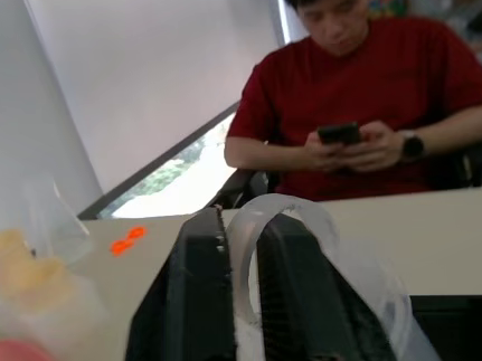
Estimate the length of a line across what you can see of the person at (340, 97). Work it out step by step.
True size: about 51.0 cm
Edges: (264, 170), (426, 18)
Size in the image = sqrt((426 - 264)^2 + (170 - 18)^2) = 222 px
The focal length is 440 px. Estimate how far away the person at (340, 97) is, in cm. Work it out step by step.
Distance from the camera = focal length * true size / size in the image = 440 * 51.0 / 222 = 101.1 cm
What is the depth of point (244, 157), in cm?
106.5
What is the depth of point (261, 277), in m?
0.082
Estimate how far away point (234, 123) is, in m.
1.121
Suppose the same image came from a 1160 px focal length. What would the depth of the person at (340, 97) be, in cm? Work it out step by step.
Distance from the camera = focal length * true size / size in the image = 1160 * 51.0 / 222 = 266.5 cm
